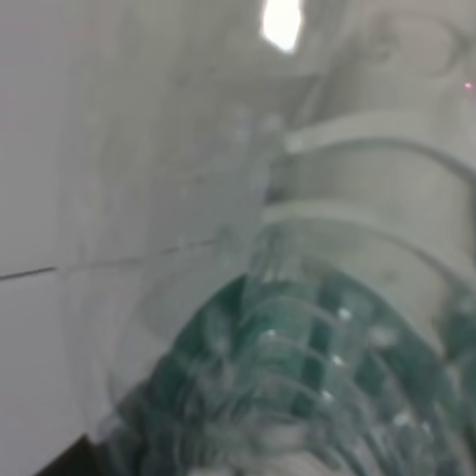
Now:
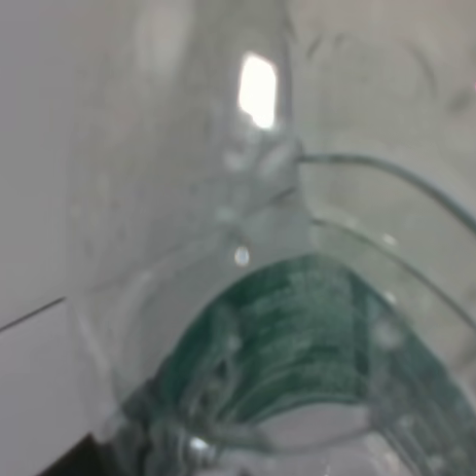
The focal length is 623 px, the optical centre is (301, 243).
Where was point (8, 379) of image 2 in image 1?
out of view
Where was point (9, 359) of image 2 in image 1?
out of view
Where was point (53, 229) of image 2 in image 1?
out of view
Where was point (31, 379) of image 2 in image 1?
out of view
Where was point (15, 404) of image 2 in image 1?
out of view
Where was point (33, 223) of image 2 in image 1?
out of view
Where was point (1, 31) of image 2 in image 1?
out of view
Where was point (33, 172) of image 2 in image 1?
out of view
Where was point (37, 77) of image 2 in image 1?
out of view
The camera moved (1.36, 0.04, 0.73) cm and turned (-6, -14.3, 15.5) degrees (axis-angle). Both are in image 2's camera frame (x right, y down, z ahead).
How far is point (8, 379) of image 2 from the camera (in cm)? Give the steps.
Match in image 1: out of view, so can't triangulate
Depth: about 36.7 cm
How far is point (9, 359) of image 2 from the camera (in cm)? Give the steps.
Match in image 1: out of view, so can't triangulate
Depth: about 36.7 cm
